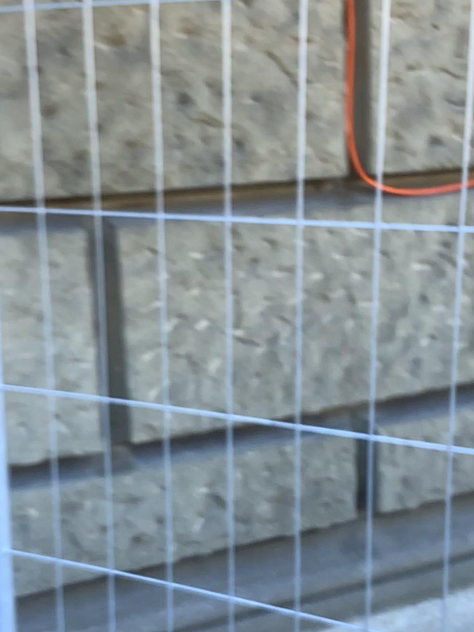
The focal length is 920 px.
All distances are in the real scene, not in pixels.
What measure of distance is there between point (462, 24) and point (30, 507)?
1.37 metres

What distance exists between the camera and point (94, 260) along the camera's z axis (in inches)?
64.7

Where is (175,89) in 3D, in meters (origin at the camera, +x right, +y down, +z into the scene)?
(-0.12, -0.44, 1.79)

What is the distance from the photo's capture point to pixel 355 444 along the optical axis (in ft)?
6.78

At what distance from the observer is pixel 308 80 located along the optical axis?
6.21 feet

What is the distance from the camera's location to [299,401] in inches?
79.6

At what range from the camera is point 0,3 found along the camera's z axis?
5.48ft

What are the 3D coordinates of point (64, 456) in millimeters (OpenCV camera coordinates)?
(-340, 279, 1810)

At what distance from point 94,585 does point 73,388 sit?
1.54 feet

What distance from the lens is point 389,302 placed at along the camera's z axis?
2.08 metres

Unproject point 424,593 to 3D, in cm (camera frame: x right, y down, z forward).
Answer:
(46, 68, 226)

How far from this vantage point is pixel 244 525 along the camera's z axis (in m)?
2.02

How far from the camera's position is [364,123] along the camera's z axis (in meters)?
1.99

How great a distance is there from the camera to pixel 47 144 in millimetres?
1725

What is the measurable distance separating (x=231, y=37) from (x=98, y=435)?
0.83 m

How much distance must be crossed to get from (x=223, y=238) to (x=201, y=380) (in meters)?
0.29
